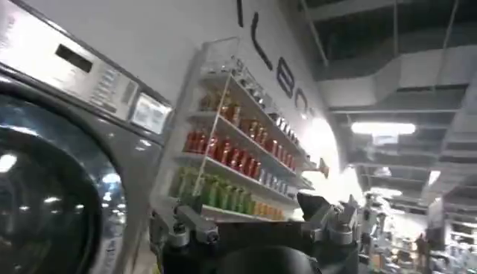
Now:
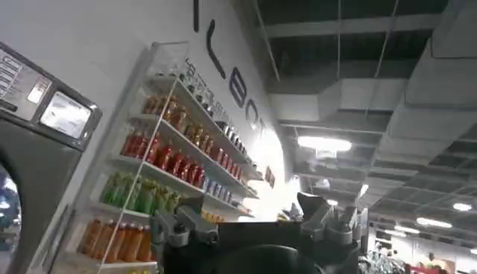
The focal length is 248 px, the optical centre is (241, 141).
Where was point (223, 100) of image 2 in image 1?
[271, 91]
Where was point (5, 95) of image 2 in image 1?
[107, 99]
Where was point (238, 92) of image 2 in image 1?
[286, 82]
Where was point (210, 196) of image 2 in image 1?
[267, 188]
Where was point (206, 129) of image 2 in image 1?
[259, 122]
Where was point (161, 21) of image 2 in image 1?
[209, 20]
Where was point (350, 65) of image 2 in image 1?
[410, 38]
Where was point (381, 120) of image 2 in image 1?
[453, 97]
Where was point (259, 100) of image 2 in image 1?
[308, 89]
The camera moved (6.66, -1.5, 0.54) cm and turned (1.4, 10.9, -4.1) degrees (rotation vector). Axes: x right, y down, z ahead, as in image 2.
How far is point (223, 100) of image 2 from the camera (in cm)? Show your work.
In image 1: (271, 91)
Lens distortion: small
Corrected for the turn = (271, 91) rotated by (-1.4, -10.9, 4.1) degrees = (227, 98)
Disparity in x = 227 - 223 = 4 px, too small to triangulate
Depth by eye ~ 341.1 cm
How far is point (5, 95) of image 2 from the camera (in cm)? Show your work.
In image 1: (107, 99)
Lens distortion: small
Corrected for the turn = (107, 99) rotated by (-1.4, -10.9, 4.1) degrees = (43, 87)
Disparity in x = 43 - 5 = 38 px
Pixels from centre = 43 - 241 = -198 px
Depth = (focal length * move right - pixels from centre * move ahead) / disparity = (248 * 6.66 - (-198) * 0.54) / 38 = (1651.68 - (-106.92)) / 38 = 1758.6 / 38 = 46.3 cm
